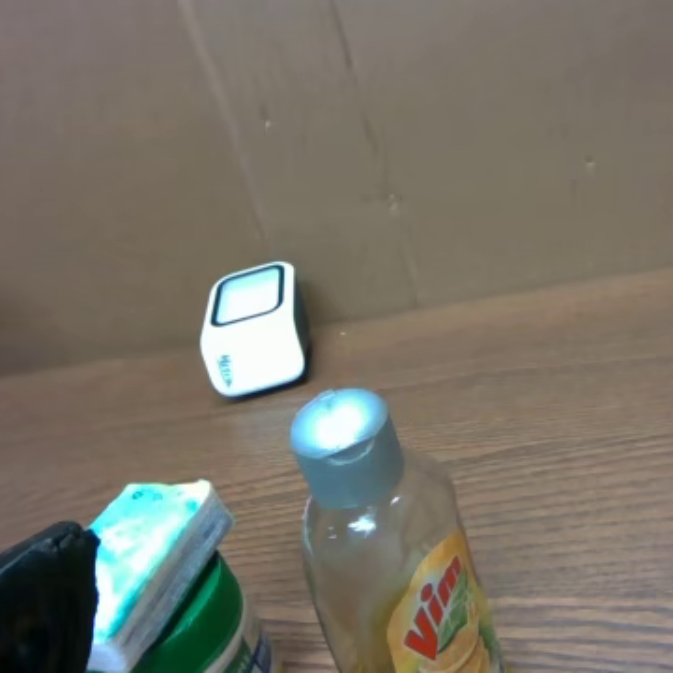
tool tip to the bottle seen at <389, 567> along axis ... 6.7 cm
the bottle seen at <389, 567> lateral offset from jaws ... 0.7 cm to the left
